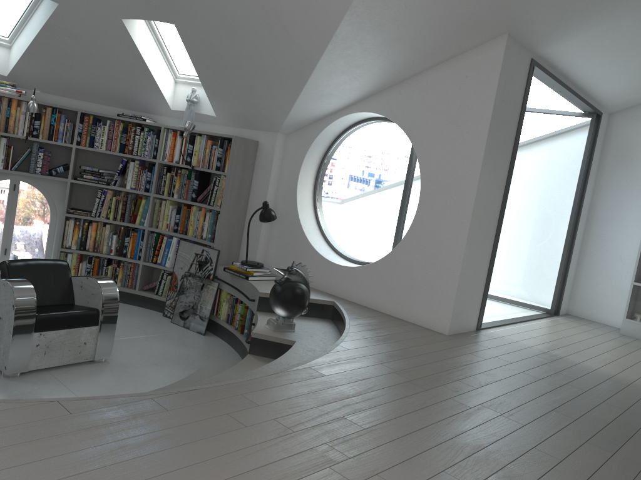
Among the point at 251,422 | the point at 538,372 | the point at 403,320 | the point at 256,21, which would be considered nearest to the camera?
the point at 251,422

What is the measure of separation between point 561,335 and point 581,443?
2805 mm

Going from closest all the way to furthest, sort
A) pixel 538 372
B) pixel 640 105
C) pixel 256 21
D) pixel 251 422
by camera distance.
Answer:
pixel 251 422
pixel 538 372
pixel 256 21
pixel 640 105

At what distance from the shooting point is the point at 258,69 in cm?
496

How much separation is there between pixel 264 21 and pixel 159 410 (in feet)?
10.3

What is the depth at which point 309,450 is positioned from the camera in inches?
85.3

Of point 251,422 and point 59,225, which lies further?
point 59,225

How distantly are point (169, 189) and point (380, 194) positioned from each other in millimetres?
19578

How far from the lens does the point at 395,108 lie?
4994 mm

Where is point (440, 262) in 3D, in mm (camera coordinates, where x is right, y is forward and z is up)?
(994, 4602, -322)

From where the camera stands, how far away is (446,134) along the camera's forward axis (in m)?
4.64

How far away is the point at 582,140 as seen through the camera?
2644 cm

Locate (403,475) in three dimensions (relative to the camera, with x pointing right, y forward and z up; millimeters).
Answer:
(315, 2109, -959)

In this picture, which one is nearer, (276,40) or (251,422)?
(251,422)

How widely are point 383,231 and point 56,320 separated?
848 inches

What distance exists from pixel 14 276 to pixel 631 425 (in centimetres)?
433

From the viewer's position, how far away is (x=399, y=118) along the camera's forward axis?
4.96 metres

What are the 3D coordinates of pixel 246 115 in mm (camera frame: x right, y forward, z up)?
(-775, 5845, 1134)

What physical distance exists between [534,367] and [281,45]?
314 centimetres

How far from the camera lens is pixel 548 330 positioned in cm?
550

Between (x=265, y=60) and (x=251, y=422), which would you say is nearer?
(x=251, y=422)

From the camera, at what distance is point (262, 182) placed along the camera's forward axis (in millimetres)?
5897

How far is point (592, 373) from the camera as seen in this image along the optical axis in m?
4.14
